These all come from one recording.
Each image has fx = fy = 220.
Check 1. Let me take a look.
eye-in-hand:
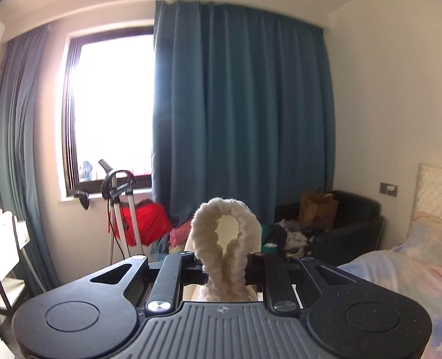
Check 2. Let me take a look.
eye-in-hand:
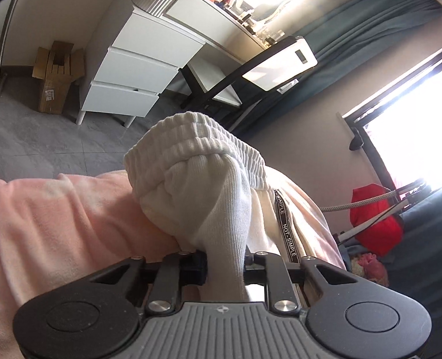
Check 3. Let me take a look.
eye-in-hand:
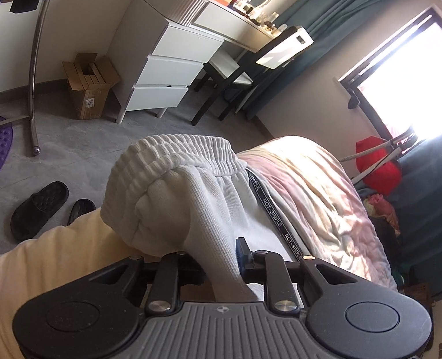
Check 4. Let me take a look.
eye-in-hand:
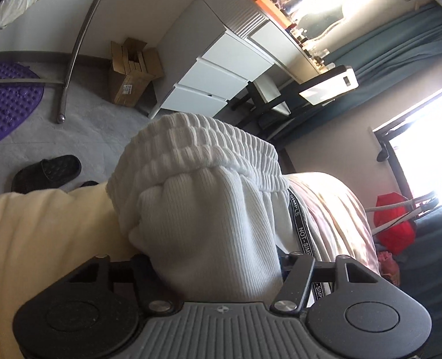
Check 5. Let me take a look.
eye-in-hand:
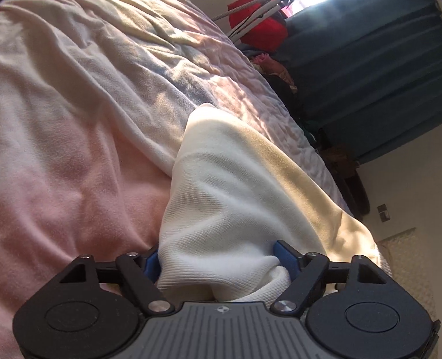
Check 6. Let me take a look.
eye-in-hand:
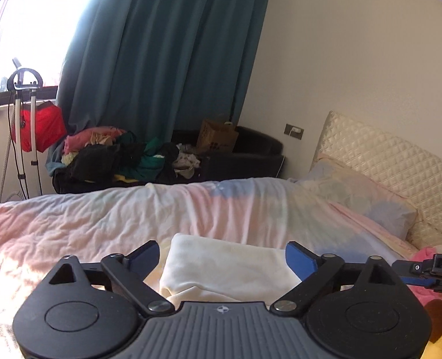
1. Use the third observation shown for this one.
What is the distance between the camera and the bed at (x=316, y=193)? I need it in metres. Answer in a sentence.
Measured from the camera, the bed at (x=316, y=193) is 0.46 m away.
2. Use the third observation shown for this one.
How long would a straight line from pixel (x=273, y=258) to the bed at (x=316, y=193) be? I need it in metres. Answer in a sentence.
A string stretched from pixel (x=273, y=258) to the bed at (x=316, y=193) would measure 0.42 m.
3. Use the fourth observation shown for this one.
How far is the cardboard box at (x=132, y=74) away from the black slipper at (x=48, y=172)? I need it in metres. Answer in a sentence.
The straight-line distance between the cardboard box at (x=132, y=74) and the black slipper at (x=48, y=172) is 0.56 m.
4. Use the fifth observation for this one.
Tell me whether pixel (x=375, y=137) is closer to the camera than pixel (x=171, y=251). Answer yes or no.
no
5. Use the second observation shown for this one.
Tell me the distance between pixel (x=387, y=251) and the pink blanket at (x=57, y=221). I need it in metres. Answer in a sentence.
Measured point to point, pixel (x=387, y=251) and the pink blanket at (x=57, y=221) are 1.32 m apart.
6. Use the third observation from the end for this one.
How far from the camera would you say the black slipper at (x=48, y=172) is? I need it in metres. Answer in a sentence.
Along the camera's viewing axis, the black slipper at (x=48, y=172) is 0.59 m out.
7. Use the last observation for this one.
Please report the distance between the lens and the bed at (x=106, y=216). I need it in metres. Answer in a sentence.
The distance between the lens and the bed at (x=106, y=216) is 0.52 m.
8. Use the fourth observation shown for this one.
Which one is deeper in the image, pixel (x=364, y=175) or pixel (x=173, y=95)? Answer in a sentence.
Of pixel (x=173, y=95) and pixel (x=364, y=175), the one farther from the camera is pixel (x=364, y=175).
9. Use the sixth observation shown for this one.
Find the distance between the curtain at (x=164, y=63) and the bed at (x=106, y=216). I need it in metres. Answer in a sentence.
The Euclidean distance from the curtain at (x=164, y=63) to the bed at (x=106, y=216) measures 1.32 m.
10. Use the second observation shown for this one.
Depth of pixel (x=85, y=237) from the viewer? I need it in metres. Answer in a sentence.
The distance between the lens and pixel (x=85, y=237) is 0.13 m.
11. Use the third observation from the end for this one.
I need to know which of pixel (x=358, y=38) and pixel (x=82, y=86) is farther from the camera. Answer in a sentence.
Of pixel (x=358, y=38) and pixel (x=82, y=86), the one sitting further away is pixel (x=358, y=38).
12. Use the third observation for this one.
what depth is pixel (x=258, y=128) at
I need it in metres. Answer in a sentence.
In camera coordinates, pixel (x=258, y=128) has a depth of 1.92 m.
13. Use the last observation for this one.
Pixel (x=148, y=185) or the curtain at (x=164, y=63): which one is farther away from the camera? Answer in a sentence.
Ranking pixel (x=148, y=185) and the curtain at (x=164, y=63) by depth, the farther comes out as the curtain at (x=164, y=63).
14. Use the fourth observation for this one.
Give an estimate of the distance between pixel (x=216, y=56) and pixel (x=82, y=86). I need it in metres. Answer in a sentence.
From pixel (x=216, y=56) to pixel (x=82, y=86) it is 0.69 m.
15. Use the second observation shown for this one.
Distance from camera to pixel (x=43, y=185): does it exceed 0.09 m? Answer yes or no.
yes
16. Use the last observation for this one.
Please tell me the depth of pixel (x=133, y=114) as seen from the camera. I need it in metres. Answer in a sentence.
The z-distance from the camera to pixel (x=133, y=114) is 1.45 m.
